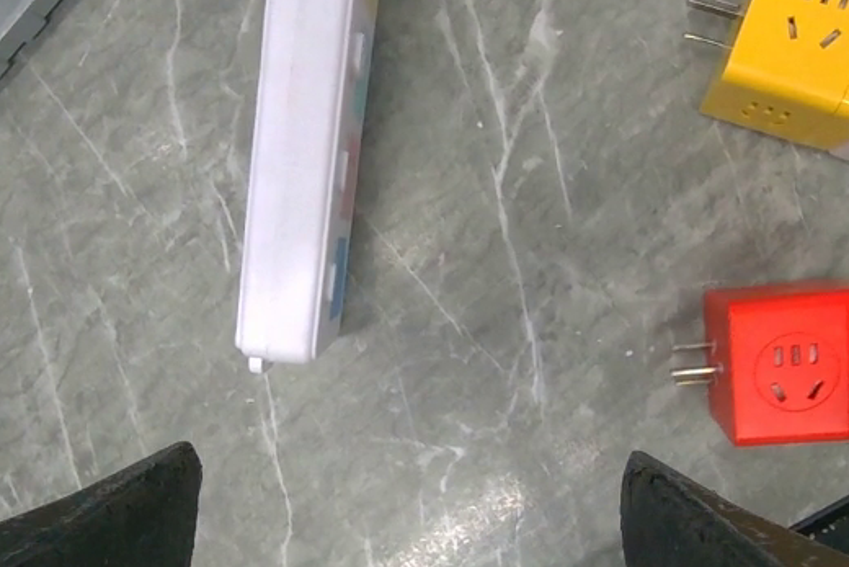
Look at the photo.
- In the camera image, is it false that the yellow cube adapter seen at (804, 87) isn't on the white plastic power strip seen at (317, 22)'s left?
= no
- Sweeping the gripper from the image's right edge toward its left edge, which object does it meet first, the yellow cube adapter seen at (804, 87) or the white plastic power strip?
= the yellow cube adapter
- Suppose the wrist-camera picture is spun 180 degrees. Of the red cube adapter seen at (841, 358) or the yellow cube adapter seen at (804, 87), which ends up closer to the image's top?
= the red cube adapter
- If a loop walks image rows from top to bottom, which of the white plastic power strip or the red cube adapter seen at (841, 358) does it hit last?
= the red cube adapter
